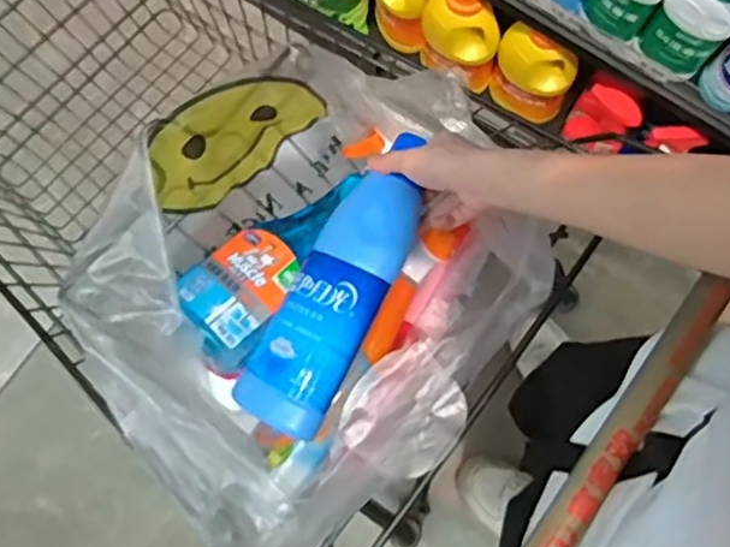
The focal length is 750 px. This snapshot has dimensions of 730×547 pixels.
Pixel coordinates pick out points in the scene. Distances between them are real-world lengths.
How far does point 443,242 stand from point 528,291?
0.09 metres

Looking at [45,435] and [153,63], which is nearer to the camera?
[153,63]

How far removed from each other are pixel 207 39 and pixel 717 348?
2.648 feet

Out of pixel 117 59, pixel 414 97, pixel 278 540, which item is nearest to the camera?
pixel 278 540

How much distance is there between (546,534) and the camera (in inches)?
19.78

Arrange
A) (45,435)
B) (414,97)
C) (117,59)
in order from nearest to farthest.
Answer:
(414,97), (117,59), (45,435)

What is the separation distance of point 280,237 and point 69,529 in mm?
973

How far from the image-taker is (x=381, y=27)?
130.5cm

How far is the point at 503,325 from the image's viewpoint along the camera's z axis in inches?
22.85

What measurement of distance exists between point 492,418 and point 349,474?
78.8 centimetres

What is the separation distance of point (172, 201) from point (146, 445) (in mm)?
184

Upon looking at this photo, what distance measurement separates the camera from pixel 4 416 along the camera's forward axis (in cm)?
144.0

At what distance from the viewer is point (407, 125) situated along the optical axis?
2.180 ft

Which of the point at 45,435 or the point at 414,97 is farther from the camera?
the point at 45,435

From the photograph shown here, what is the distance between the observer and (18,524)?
1424 millimetres

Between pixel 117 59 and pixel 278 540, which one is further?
pixel 117 59

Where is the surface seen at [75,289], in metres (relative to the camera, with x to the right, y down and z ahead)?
(-0.214, 0.005, 0.618)

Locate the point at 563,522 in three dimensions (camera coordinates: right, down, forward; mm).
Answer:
(131, 156, 501)

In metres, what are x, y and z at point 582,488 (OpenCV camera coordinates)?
(0.146, 0.138, 0.505)

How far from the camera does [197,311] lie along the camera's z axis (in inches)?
25.28

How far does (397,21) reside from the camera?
49.77 inches

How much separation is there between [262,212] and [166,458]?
0.21 m

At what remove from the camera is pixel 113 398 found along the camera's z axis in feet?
2.04
